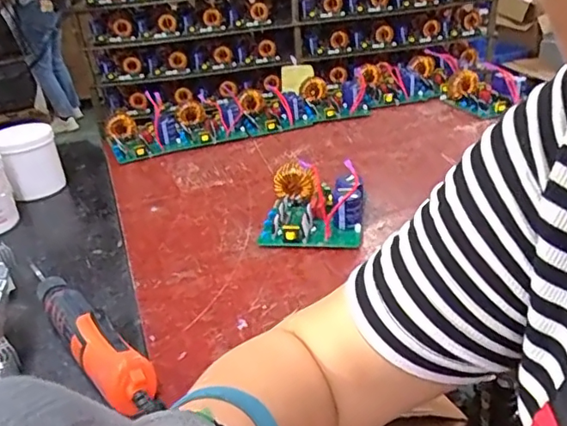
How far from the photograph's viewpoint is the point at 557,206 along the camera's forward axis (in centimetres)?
22.6

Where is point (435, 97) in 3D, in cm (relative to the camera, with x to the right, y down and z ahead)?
(31.3, -23.6, 113.0)

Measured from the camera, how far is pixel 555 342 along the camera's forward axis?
0.237 meters

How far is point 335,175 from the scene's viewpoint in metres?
0.837

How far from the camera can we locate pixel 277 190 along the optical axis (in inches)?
28.56

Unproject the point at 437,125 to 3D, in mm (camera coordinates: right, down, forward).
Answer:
(282, -160, 1007)

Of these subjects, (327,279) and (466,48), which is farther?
(466,48)

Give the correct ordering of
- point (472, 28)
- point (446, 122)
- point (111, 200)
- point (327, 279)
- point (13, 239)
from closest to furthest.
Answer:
1. point (327, 279)
2. point (13, 239)
3. point (111, 200)
4. point (446, 122)
5. point (472, 28)

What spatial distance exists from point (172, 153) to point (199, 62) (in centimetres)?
74.2

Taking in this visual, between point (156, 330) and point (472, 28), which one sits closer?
point (156, 330)

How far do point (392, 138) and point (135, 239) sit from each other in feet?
1.614

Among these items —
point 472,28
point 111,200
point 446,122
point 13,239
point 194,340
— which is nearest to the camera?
point 194,340

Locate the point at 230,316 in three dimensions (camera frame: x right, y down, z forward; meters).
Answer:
(-0.053, 0.103, 0.539)

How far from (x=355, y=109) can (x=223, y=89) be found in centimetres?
72.1

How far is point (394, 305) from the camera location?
29.0 centimetres

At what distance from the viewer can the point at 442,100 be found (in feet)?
3.631

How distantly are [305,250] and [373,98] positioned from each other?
0.587m

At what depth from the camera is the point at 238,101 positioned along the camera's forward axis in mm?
1054

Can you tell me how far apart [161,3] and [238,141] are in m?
0.847

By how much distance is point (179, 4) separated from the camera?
1.597m

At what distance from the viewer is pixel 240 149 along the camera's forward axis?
970 millimetres

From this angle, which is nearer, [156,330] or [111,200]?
[156,330]

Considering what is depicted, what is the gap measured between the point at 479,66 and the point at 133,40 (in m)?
1.065
